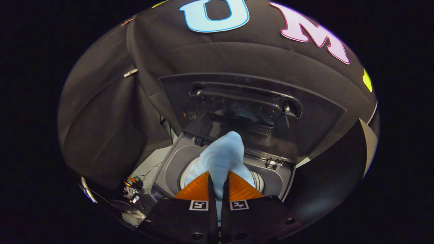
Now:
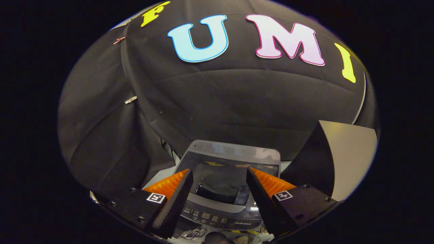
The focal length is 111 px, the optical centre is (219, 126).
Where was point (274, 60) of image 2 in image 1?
[301, 44]
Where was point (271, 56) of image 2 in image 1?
[298, 39]
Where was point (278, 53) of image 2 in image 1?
[305, 38]
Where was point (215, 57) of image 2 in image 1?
[232, 28]
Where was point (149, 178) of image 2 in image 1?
[143, 158]
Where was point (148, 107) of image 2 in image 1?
[148, 80]
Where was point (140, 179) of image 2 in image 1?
[135, 159]
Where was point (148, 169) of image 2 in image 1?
[144, 148]
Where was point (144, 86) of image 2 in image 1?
[147, 58]
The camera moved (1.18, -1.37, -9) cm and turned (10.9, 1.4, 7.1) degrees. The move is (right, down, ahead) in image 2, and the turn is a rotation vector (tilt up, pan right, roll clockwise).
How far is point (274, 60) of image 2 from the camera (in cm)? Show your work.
Match in image 1: (301, 44)
Lens distortion: too large to triangulate
Depth by eye ≈ 36.2 cm
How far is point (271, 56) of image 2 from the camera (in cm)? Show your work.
Match in image 1: (298, 39)
Lens distortion: too large to triangulate
Depth by eye ≈ 35.4 cm
